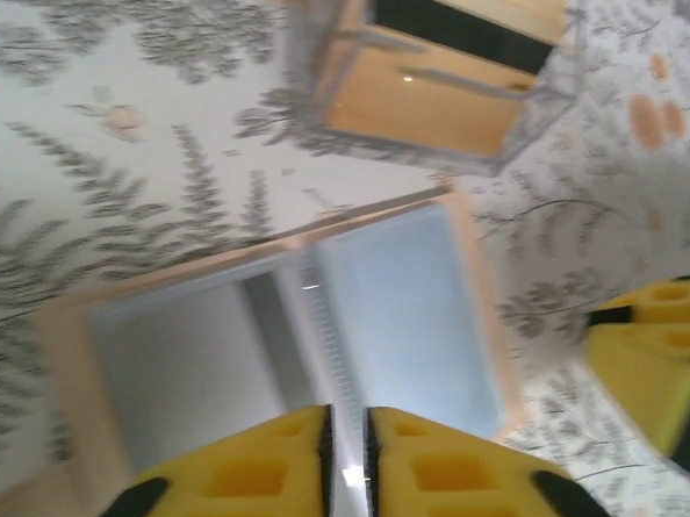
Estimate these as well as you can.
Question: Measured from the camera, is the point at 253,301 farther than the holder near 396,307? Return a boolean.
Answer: False

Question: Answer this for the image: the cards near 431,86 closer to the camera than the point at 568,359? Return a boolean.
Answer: True

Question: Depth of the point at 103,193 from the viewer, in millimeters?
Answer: Around 130 mm.

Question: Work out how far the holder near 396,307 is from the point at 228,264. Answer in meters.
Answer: Around 0.062 m.

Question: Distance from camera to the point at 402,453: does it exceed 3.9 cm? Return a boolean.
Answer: True

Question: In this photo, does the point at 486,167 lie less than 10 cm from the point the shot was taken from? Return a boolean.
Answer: False

